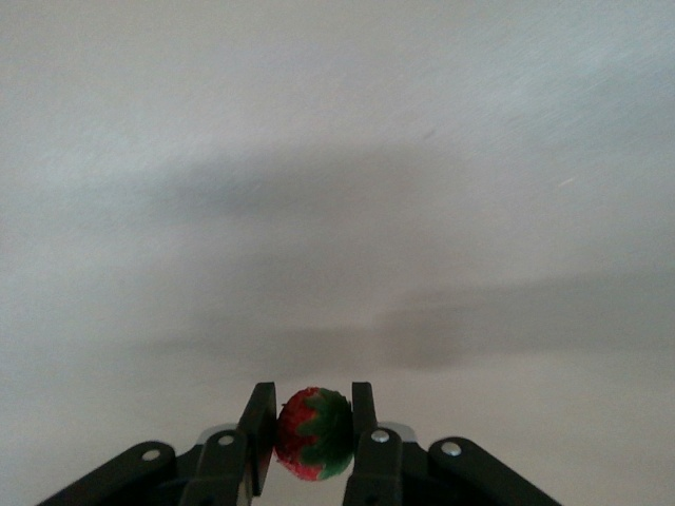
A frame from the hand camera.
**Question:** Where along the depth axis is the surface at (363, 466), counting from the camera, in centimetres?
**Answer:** 10

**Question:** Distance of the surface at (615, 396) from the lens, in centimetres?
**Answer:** 21

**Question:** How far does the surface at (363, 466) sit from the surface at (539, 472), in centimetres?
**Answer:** 18

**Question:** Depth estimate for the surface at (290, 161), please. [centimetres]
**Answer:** 20

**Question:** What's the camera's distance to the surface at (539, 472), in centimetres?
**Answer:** 23

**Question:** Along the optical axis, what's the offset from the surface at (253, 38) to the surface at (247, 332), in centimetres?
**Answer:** 4

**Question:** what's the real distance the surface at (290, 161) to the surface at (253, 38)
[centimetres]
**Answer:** 6

